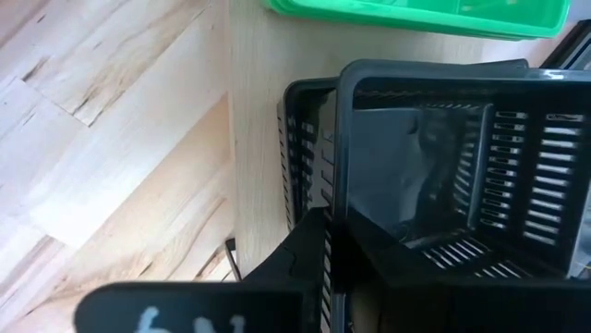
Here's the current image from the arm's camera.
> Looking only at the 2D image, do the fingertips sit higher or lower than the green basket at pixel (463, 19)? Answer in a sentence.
In the 2D image, the fingertips appear lower than the green basket at pixel (463, 19).
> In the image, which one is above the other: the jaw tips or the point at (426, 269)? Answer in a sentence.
The jaw tips appear above the point at (426, 269) in the image.
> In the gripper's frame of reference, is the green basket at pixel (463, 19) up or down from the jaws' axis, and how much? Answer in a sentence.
Offset is 71mm up.
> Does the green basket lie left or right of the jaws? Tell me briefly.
Going by the photo, right.
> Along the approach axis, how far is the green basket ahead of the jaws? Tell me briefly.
55mm from the fingertips.
